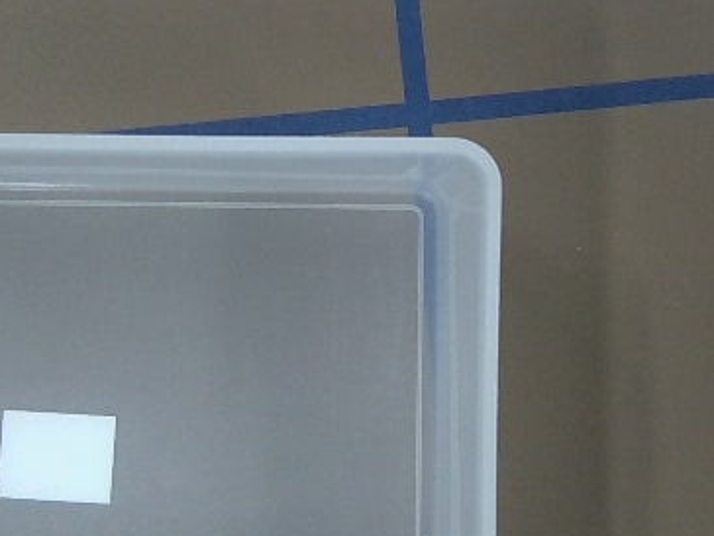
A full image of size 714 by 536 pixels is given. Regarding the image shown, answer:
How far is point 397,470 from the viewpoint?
1.212 feet

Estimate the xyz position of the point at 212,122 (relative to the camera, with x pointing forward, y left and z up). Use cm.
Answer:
(36.7, 5.8, 5.9)

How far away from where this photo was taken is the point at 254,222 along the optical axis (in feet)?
1.201

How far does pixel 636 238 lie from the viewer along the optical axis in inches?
14.56

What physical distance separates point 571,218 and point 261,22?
0.489ft

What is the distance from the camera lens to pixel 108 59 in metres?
0.366

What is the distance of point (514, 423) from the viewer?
371 mm

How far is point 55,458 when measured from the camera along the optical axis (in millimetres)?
368

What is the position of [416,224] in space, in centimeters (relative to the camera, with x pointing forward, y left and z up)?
(36.6, -2.4, 1.7)

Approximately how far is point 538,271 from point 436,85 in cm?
8.6

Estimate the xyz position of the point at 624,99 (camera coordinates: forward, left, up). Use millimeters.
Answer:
(369, -109, 69)

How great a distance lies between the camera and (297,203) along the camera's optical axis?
1.201ft

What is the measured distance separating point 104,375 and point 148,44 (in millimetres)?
134

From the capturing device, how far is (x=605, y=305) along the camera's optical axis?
37.0 centimetres

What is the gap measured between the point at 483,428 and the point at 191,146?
0.404ft

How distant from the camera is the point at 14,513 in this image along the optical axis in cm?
36.8

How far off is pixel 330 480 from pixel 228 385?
0.055 metres

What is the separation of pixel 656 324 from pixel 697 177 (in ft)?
0.205
